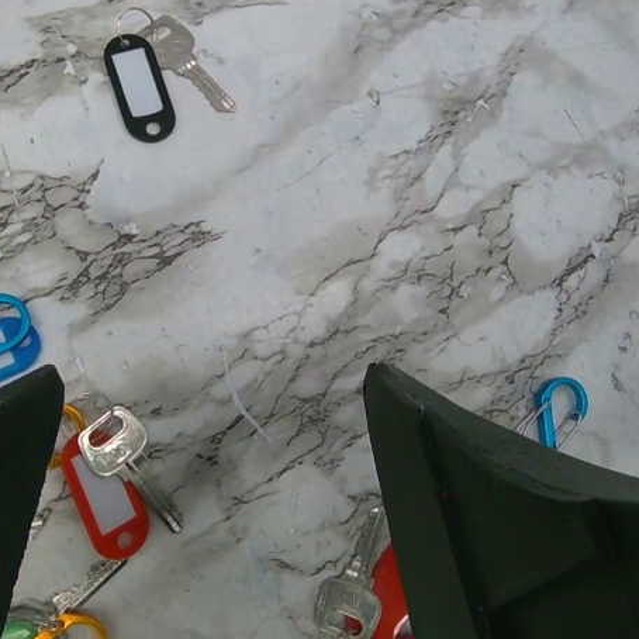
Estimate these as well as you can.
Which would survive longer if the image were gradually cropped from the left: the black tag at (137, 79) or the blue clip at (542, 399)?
the blue clip
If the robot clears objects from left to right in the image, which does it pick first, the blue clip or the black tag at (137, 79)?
the black tag
